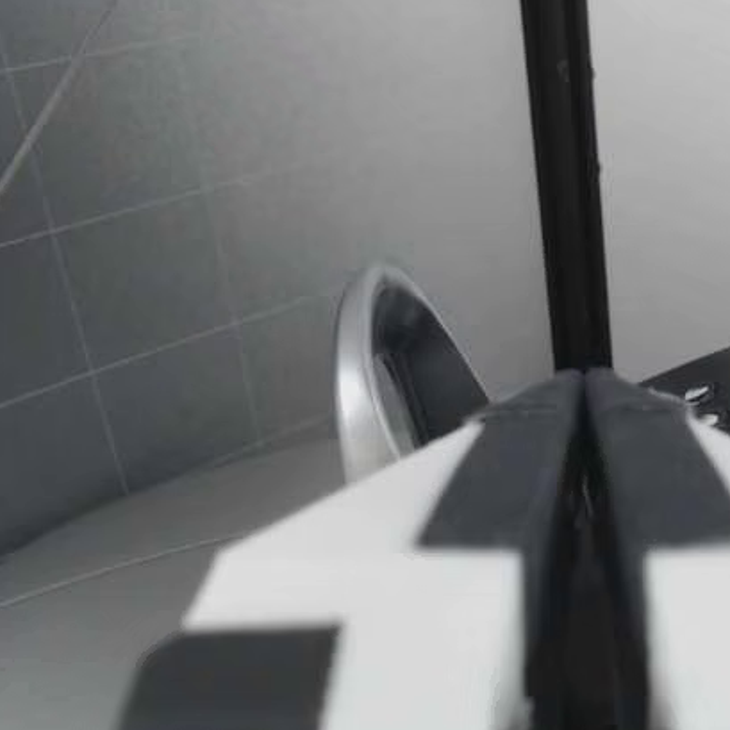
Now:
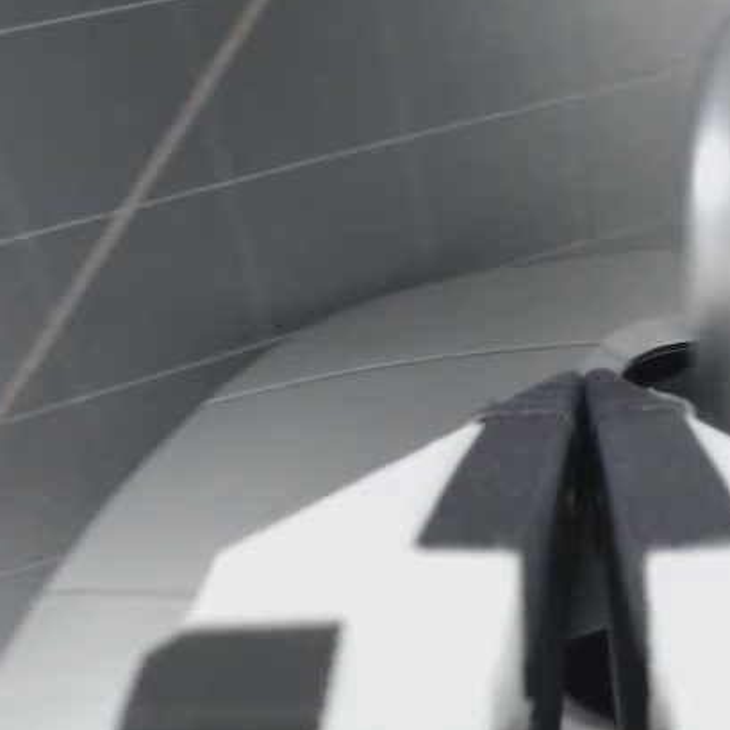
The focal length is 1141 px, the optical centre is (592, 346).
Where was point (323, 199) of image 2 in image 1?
[18, 435]
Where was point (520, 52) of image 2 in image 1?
[186, 292]
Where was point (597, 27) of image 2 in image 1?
[251, 264]
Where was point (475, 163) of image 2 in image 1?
[155, 387]
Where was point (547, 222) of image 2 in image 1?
[224, 429]
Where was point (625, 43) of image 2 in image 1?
[277, 275]
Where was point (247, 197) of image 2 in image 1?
out of view
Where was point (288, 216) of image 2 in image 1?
out of view
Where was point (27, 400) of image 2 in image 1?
out of view
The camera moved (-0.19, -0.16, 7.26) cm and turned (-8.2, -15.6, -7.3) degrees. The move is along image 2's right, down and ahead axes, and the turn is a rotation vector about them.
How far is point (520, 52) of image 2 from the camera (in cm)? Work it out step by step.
Same point in image 1: (186, 292)
Lens distortion: small
Corrected for the turn = (186, 292) rotated by (8.2, 15.6, 7.3) degrees = (528, 103)
Disparity in y = 103 - 52 = 51 px
Pixels from centre = 103 - 346 = -243 px
Depth = (focal length · move down - pixels from centre · move ahead) / disparity = (1141 · (-0.16) - (-243) · 7.26) / 51 = (-182.56 - (-1764.18)) / 51 = 1581.62 / 51 = 31.0 cm
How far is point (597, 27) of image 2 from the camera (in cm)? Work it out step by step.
Same point in image 1: (251, 264)
Lens distortion: small
Corrected for the turn = (251, 264) rotated by (8.2, 15.6, 7.3) degrees = (590, 81)
Disparity in y = 81 - 27 = 54 px
Pixels from centre = 81 - 346 = -265 px
Depth = (focal length · move down - pixels from centre · move ahead) / disparity = (1141 · (-0.16) - (-265) · 7.26) / 54 = (-182.56 - (-1923.9)) / 54 = 1741.34 / 54 = 32.2 cm
